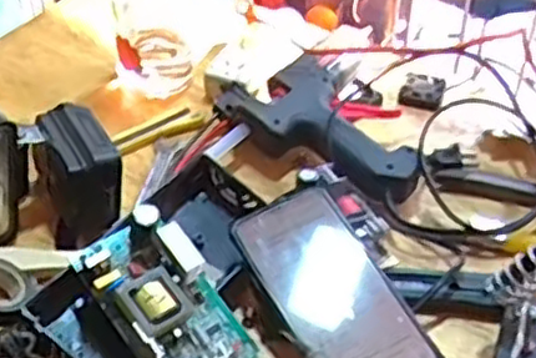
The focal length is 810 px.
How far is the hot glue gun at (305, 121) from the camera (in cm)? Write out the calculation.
Opposite edges: (279, 72), (411, 195)
Real size ≈ 15.1 cm
Apparent size = √((411 − 279)² + (195 − 72)²) = 180 px
Depth = focal length × real size ÷ apparent size = 810 × 15.1 ÷ 180 = 68.0 cm
